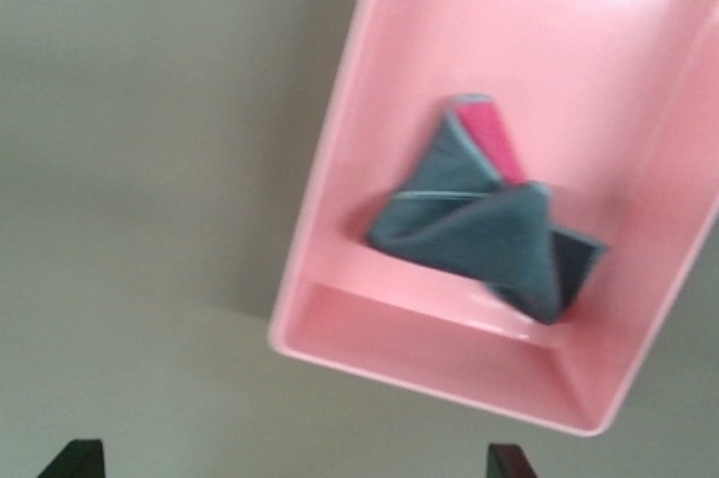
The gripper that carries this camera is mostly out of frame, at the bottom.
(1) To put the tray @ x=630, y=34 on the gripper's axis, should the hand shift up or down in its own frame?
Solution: up
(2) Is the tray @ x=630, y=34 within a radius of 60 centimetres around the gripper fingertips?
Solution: yes
